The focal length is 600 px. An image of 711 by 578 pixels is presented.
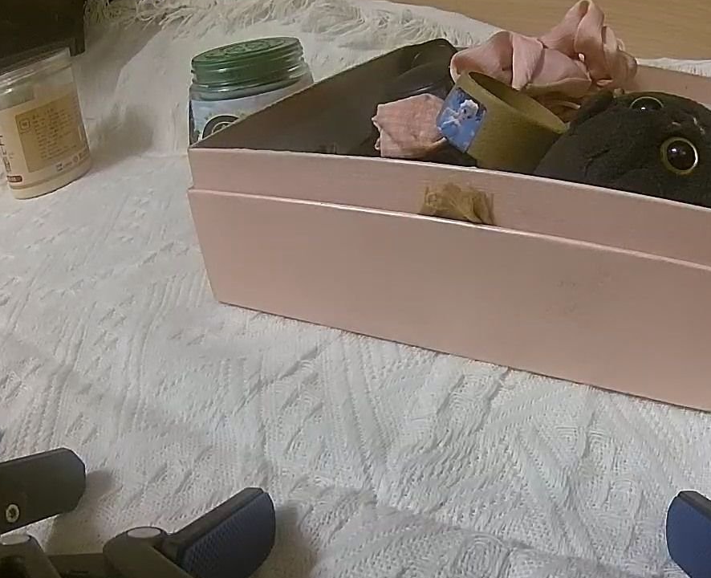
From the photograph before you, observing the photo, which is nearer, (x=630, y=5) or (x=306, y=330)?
(x=306, y=330)

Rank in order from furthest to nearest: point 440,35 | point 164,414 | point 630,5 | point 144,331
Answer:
point 440,35 → point 630,5 → point 144,331 → point 164,414

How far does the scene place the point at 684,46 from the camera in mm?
301

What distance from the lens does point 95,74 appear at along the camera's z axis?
494 millimetres

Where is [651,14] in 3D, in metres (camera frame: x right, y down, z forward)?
(0.172, -0.175, 0.305)

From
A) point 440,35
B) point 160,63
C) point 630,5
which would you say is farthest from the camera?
point 160,63

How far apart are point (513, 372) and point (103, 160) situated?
14.88 inches

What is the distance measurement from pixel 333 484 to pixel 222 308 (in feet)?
0.359

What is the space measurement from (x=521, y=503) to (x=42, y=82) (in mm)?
379

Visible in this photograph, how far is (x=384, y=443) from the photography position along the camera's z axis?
0.172m

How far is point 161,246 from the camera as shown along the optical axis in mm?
309

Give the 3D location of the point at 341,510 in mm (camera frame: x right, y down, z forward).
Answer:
(-5, 60, 155)

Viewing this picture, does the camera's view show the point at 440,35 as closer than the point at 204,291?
No

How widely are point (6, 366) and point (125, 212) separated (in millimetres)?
140

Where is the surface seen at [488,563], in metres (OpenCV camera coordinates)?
(0.031, 0.068, 0.132)

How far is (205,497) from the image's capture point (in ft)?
0.542

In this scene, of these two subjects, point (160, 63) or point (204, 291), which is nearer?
point (204, 291)

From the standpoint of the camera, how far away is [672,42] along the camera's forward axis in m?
0.305

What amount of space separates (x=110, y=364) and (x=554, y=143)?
187mm

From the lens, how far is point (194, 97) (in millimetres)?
293

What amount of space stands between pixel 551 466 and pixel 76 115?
1.274ft

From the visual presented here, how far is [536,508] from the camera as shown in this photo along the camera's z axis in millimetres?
143

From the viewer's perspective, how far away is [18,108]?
0.342 meters
